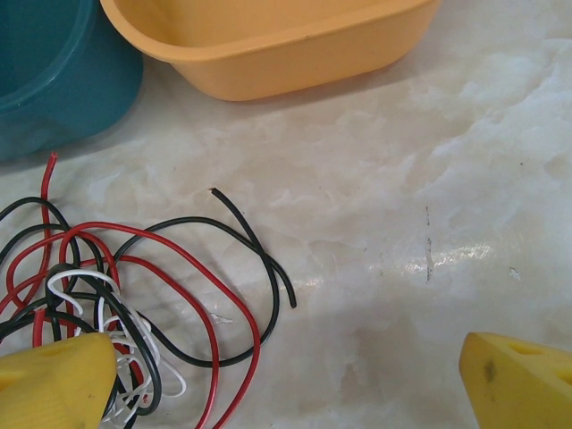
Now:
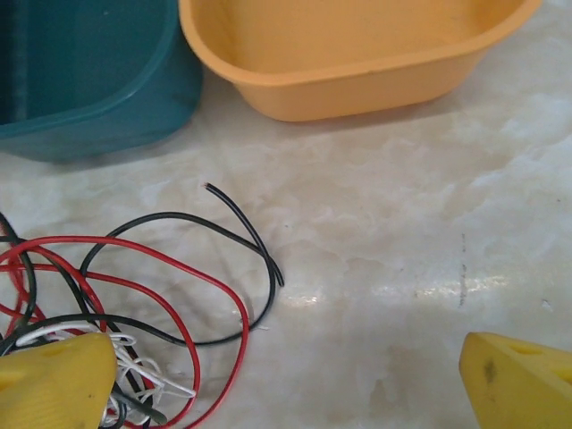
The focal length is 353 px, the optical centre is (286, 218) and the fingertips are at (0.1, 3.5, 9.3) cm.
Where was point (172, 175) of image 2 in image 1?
[120, 168]
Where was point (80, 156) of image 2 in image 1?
[20, 156]
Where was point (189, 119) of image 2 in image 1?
[133, 106]
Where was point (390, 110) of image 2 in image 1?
[343, 81]
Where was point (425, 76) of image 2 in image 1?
[371, 40]
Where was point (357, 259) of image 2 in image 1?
[320, 242]
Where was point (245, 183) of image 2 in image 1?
[197, 171]
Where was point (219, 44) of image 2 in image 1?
[151, 22]
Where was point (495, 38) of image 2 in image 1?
out of view
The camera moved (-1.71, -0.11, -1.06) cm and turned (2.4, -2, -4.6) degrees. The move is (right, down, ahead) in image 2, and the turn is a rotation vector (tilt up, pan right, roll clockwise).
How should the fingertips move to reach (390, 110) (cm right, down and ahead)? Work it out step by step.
In image 1: (343, 81)
Lens distortion: small
With the camera's turn undone = (343, 81) rotated by (-2.4, 2, 4.6) degrees = (365, 102)
Parallax in x = 365 - 390 = -25 px
Pixels from centre = 365 - 286 = 79 px
Depth = (focal length × move right - pixels from centre × move ahead) / parallax = (353 × (-1.71) - 79 × (-1.06)) / (-25) = (-603.63 - (-83.74)) / (-25) = -519.89 / (-25) = 20.8 cm
Right of the camera = (x - centre x) × depth / focal length = (390 - 286) × 20.8 / 353 = 6.1 cm
Down from the camera = (y - centre y) × depth / focal length = (110 - 218) × 20.8 / 353 = -6.4 cm
From the fingertips = (right, down, depth) - fingertips = (6.1, -6.4, 20.8) - (0.1, 3.5, 9.3) = (6.0, -9.9, 11.5) cm
Would closing now pinch that exact spot? no
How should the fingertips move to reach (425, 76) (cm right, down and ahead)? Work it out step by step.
In image 1: (371, 40)
Lens distortion: small
With the camera's turn undone = (371, 40) rotated by (-2.4, 2, 4.6) degrees = (396, 64)
Parallax in x = 396 - 425 = -29 px
Pixels from centre = 396 - 286 = 110 px
Depth = (focal length × move right - pixels from centre × move ahead) / parallax = (353 × (-1.71) - 110 × (-1.06)) / (-29) = (-603.63 - (-116.6)) / (-29) = -487.03 / (-29) = 16.8 cm
Right of the camera = (x - centre x) × depth / focal length = (425 - 286) × 16.8 / 353 = 6.6 cm
Down from the camera = (y - centre y) × depth / focal length = (76 - 218) × 16.8 / 353 = -6.8 cm
From the fingertips = (right, down, depth) - fingertips = (6.6, -6.8, 16.8) - (0.1, 3.5, 9.3) = (6.5, -10.3, 7.5) cm
Would closing now pinch that exact spot? no
